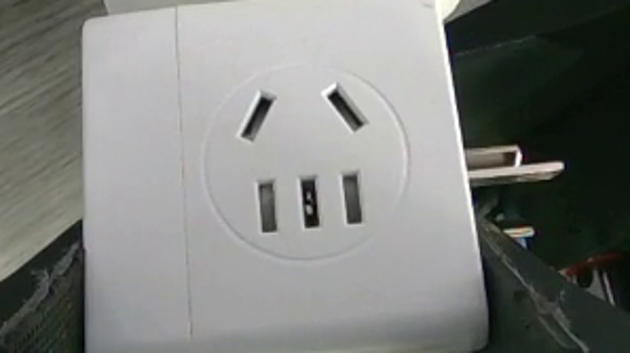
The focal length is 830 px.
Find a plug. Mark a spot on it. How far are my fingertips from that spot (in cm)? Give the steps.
Where the fingertips would meet: at (294, 229), depth: about 14.9 cm
Plug: at (280, 223), depth: about 12.2 cm
Ahead = object depth - fingertip depth = 12.2 - 14.9 = -2.7 cm
Right of the fingertips: about -0.1 cm
Down from the fingertips: about -0.4 cm
Straight-line distance = sqrt(ahead^2 + right^2 + down^2) = sqrt((-2.7)^2 + (-0.1)^2 + (-0.4)^2) = 2.7 cm
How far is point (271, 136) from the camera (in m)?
0.126
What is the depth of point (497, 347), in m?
0.118
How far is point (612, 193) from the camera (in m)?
0.191
